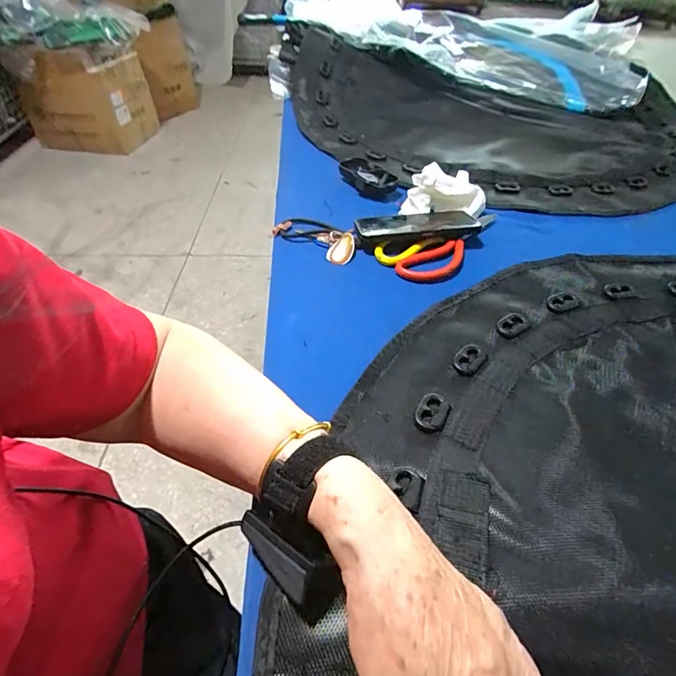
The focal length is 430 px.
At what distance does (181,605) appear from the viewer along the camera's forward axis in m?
0.402

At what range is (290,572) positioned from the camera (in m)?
0.261

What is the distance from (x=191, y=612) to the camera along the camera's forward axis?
1.311 ft

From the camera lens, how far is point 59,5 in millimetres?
2008

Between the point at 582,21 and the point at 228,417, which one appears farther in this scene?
the point at 582,21

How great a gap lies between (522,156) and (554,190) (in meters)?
0.182

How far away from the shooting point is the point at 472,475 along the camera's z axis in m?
0.328

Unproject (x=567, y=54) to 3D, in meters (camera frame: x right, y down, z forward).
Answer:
(0.570, -0.703, 1.038)

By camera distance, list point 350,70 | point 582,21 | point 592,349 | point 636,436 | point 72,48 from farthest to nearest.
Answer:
point 72,48 > point 582,21 > point 350,70 > point 592,349 > point 636,436

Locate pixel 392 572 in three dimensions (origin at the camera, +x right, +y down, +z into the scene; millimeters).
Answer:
(27, 115, 208)

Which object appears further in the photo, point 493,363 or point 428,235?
point 428,235

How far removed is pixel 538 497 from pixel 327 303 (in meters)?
0.323

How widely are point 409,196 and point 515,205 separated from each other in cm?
17.6

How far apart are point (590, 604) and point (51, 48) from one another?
2.738 m

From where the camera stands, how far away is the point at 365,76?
957 millimetres

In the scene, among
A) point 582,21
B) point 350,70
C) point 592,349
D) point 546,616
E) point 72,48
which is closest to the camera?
point 546,616

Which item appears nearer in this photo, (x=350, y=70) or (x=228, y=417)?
(x=228, y=417)

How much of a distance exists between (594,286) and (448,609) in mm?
452

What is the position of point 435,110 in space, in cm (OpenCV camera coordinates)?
(22.3, -51.9, 96.9)

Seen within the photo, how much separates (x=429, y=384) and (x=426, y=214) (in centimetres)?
32.0

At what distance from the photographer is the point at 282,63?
3.178ft

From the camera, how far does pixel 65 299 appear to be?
0.263 metres

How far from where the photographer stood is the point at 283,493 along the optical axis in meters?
0.249
